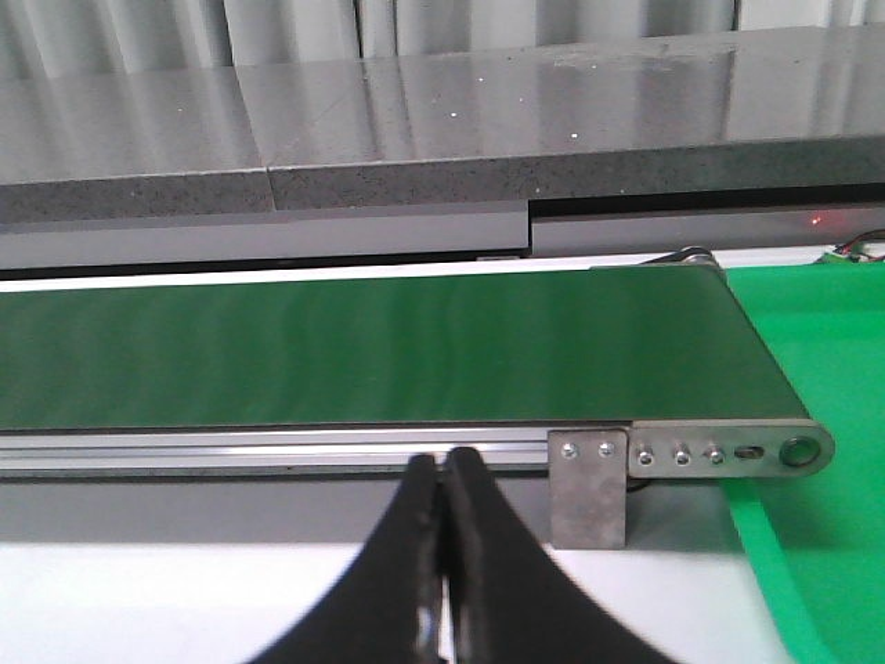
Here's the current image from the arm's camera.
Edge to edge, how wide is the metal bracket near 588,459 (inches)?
I'd say 1.3 in.
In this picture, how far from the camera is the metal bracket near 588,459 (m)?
It's roughly 0.299 m from the lens.
